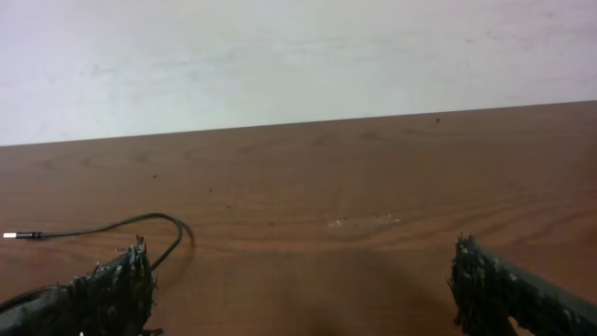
Input: Point (154, 306) is it farther from camera than point (257, 103)?
Output: no
Input: Work out how far point (468, 68) is from the camera's viewpoint.
Output: around 21.5 in
Input: Need depth of point (421, 84) from the camera.
Output: around 22.1 in
Input: Can you tell how much farther the camera is from point (153, 146) than from point (82, 267)?
Output: around 10.1 in
Input: In this picture, how far from the camera is point (345, 297)?
Output: around 10.6 in
Input: Kindly provide the distance between point (421, 84) and point (257, 103).
Output: around 12.2 in
Input: How long would a straight line from point (82, 267) to point (153, 146) be?
Output: around 11.9 in
